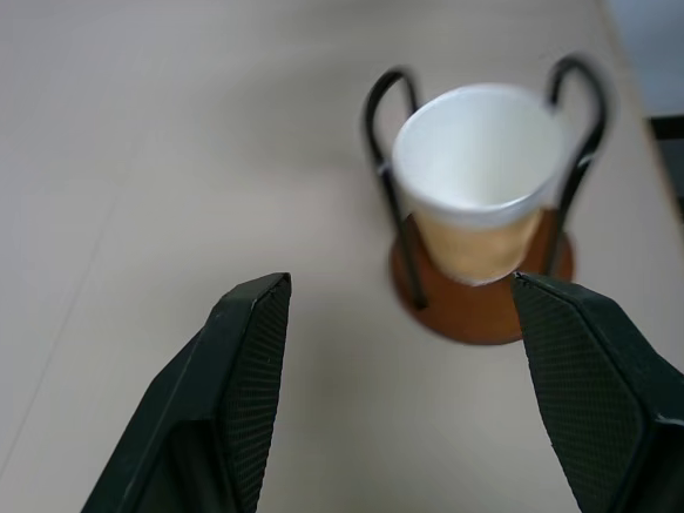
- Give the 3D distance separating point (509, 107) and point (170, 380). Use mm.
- 192 millimeters
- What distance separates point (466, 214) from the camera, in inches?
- 7.5 inches
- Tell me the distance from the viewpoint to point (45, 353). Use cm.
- 32.2 centimeters
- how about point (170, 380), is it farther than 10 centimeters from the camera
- no
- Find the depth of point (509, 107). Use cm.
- 20.7 centimeters
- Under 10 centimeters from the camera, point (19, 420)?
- no
